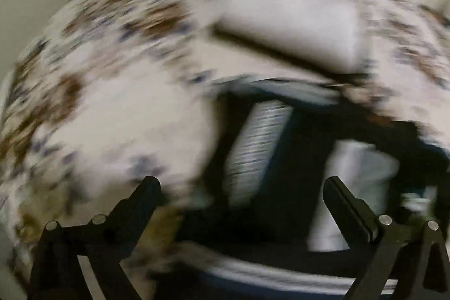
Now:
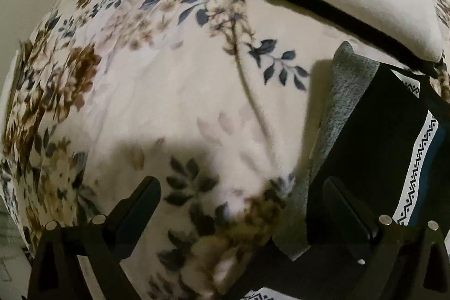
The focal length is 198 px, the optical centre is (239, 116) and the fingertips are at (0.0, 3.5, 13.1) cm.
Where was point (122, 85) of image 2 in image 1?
[102, 105]
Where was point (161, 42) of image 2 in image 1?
[130, 73]
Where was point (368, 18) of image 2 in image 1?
[291, 48]
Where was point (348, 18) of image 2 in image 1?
[275, 49]
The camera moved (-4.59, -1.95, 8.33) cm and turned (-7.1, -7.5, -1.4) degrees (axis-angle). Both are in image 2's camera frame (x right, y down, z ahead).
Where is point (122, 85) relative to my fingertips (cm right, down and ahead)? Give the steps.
In image 1: (102, 105)
Lens distortion: too large to triangulate
Depth ~ 22.1 cm
Right of the camera ~ -15.0 cm
Down from the camera ~ -4.0 cm
From the fingertips = (right, down, depth) - fingertips = (-15.0, -4.0, 22.1) - (0.0, 3.5, 13.1) = (-15.0, -7.5, 9.0) cm
Is that point where the fingertips would close? no
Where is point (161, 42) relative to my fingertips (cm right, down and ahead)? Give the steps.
In image 1: (130, 73)
Lens distortion: too large to triangulate
Depth ~ 24.4 cm
Right of the camera ~ -10.8 cm
Down from the camera ~ -10.2 cm
From the fingertips = (right, down, depth) - fingertips = (-10.8, -10.2, 24.4) - (0.0, 3.5, 13.1) = (-10.8, -13.7, 11.3) cm
Is that point where the fingertips would close? no
